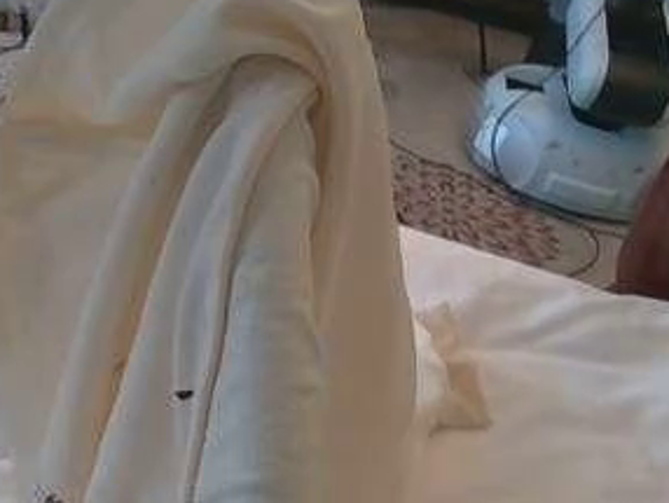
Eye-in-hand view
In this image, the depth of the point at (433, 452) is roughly 0.64 m.
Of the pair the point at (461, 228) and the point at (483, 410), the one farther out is the point at (461, 228).
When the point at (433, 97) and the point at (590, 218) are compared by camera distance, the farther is the point at (433, 97).
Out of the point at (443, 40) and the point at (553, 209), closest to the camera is the point at (553, 209).
